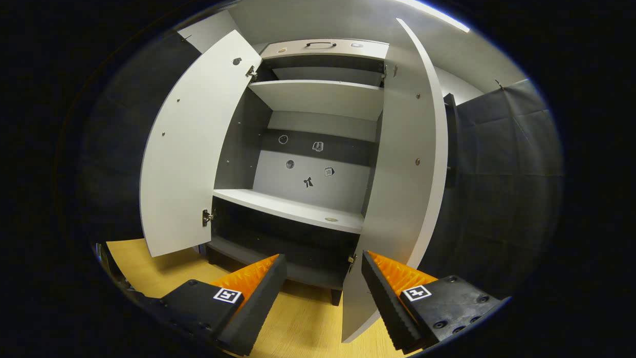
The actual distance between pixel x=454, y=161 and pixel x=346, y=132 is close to 29 inches.
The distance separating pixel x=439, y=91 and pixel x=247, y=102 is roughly 23 inches.
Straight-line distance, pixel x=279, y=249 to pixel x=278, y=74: 35 inches.
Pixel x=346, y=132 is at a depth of 26 inches.
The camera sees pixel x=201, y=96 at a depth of 12 inches.
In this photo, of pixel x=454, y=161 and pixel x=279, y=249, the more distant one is pixel x=454, y=161.
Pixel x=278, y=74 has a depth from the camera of 24 inches.
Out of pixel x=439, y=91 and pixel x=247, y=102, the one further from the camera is pixel x=247, y=102.
